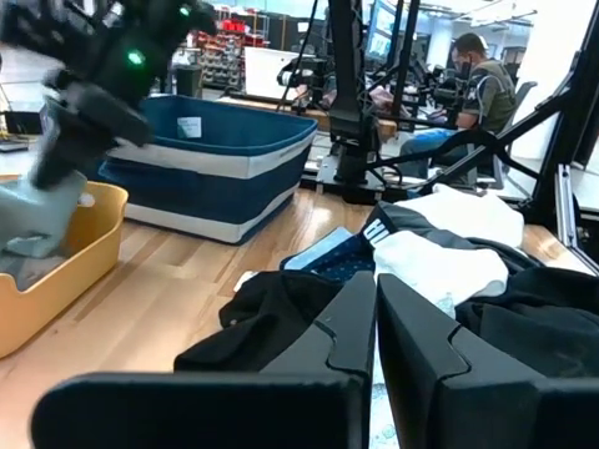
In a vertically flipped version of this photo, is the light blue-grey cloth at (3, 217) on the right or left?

Left.

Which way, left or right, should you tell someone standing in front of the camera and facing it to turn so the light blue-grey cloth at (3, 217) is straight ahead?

Right.

